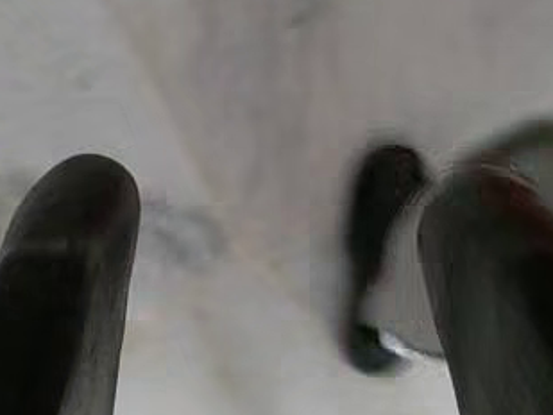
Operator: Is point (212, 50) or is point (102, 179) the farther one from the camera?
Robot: point (212, 50)
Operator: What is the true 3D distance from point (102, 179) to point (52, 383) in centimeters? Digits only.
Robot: 4.2
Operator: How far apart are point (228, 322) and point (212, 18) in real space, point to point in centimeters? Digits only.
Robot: 27.4
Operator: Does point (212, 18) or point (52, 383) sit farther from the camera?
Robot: point (212, 18)
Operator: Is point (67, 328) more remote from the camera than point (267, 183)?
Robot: no
